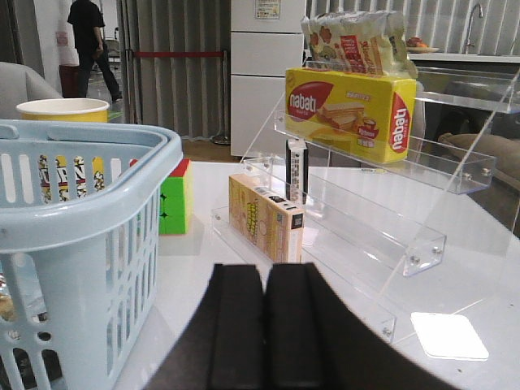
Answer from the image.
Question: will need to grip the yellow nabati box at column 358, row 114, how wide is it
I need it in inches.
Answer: 3.6

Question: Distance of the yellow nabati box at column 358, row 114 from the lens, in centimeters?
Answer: 46.1

